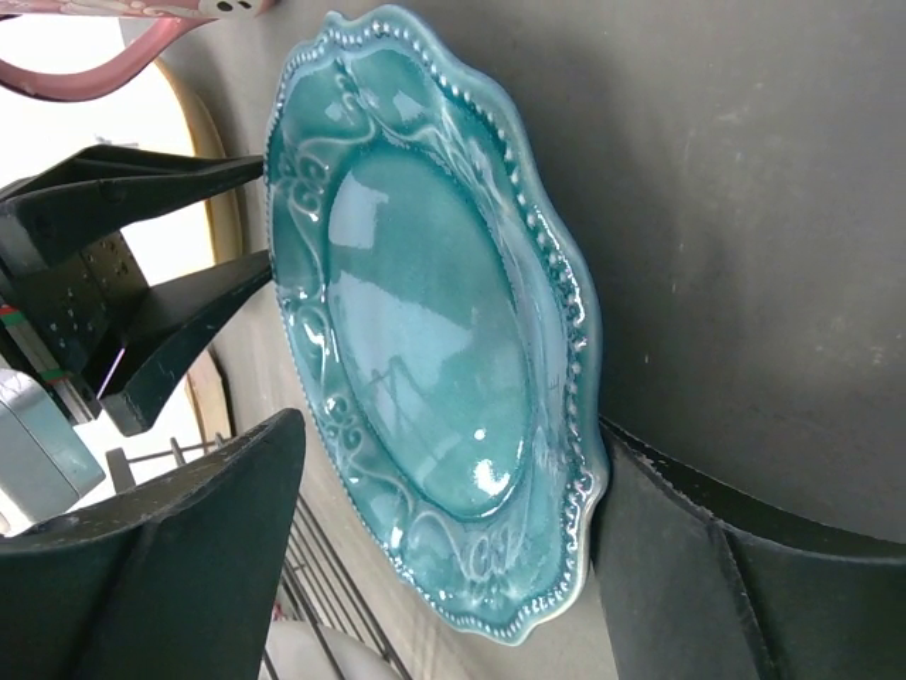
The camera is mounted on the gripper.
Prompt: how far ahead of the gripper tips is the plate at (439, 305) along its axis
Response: 4.6 centimetres

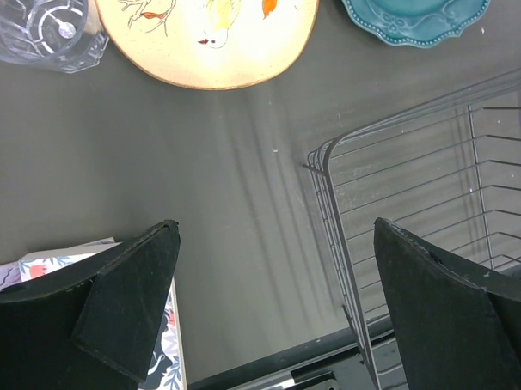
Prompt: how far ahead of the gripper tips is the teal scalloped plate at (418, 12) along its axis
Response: 28.4 centimetres

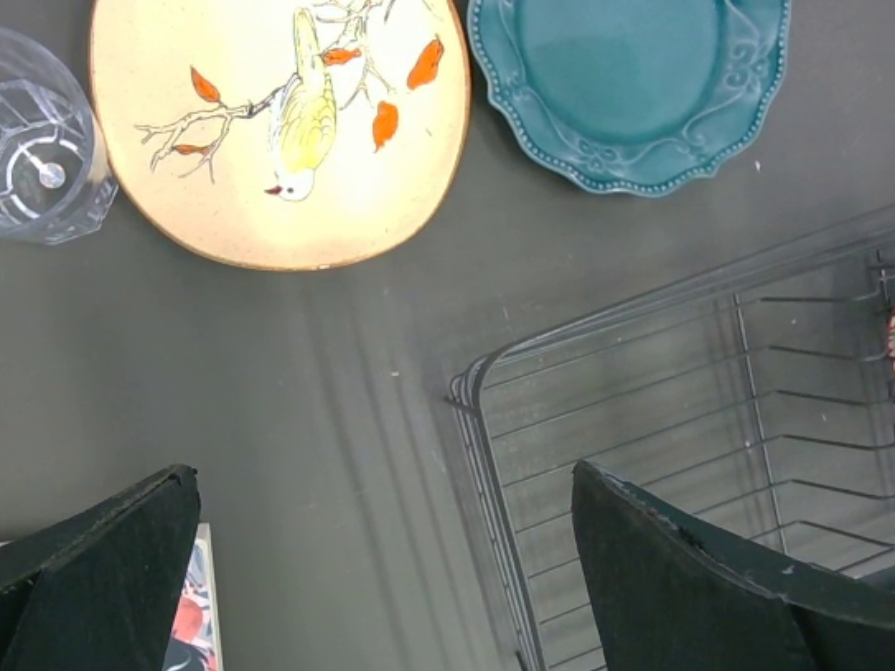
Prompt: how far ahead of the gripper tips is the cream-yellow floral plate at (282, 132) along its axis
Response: 26.1 centimetres

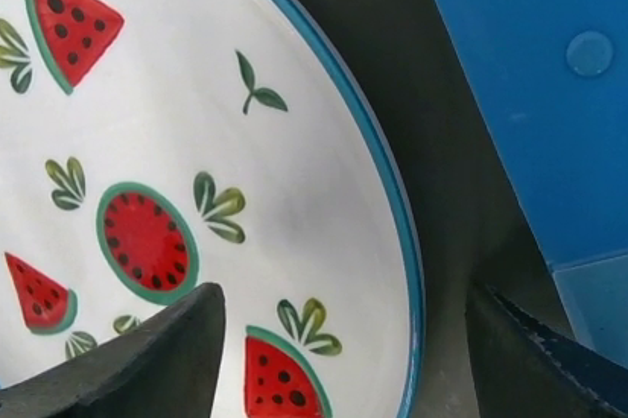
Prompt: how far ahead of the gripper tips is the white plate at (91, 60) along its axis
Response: 6.1 centimetres

